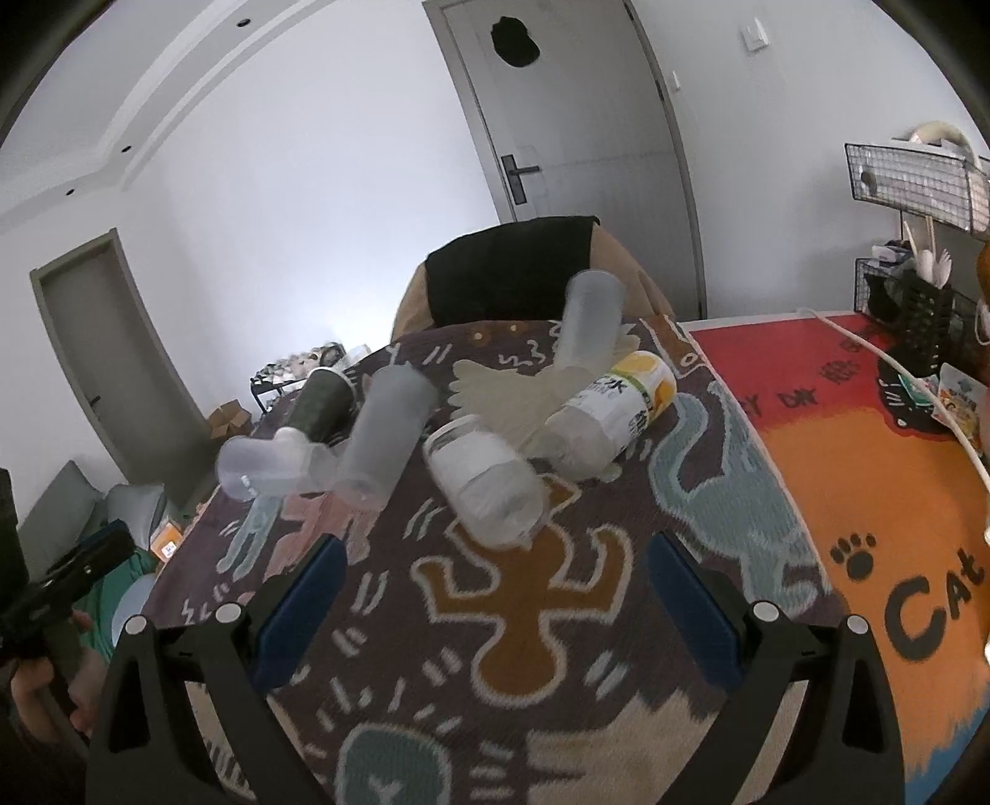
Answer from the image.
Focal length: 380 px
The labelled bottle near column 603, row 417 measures 6 centimeters across.
